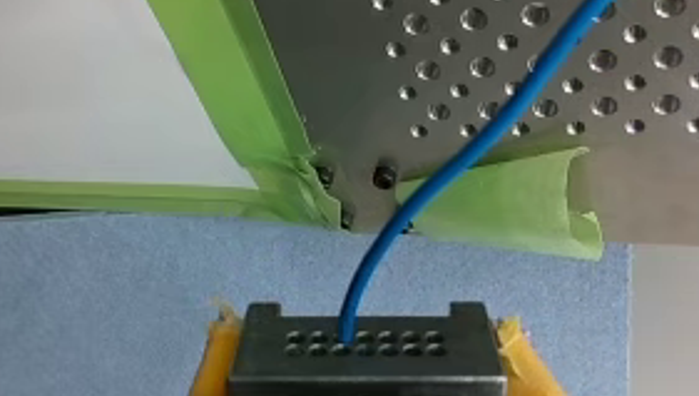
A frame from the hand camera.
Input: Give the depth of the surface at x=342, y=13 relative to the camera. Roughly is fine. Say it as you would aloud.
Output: twenty-seven centimetres
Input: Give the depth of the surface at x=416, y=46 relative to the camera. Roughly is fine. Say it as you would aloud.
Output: twenty-seven centimetres
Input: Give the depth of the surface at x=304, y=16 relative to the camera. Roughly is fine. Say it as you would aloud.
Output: twenty-eight centimetres
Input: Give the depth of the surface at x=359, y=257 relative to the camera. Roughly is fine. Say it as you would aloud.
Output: forty-two centimetres
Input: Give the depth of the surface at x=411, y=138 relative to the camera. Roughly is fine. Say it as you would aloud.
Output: thirty-one centimetres
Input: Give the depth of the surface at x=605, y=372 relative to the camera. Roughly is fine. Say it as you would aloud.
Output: forty-five centimetres
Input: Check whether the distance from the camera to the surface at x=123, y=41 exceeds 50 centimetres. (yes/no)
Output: no
